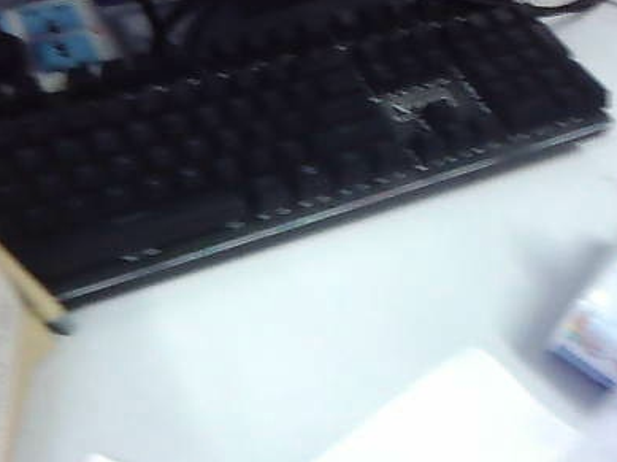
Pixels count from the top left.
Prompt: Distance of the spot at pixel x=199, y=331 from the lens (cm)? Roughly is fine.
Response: 36 centimeters

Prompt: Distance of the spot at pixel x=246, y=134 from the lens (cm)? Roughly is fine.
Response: 39 centimeters

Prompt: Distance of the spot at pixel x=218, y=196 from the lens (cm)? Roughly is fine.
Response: 37 centimeters

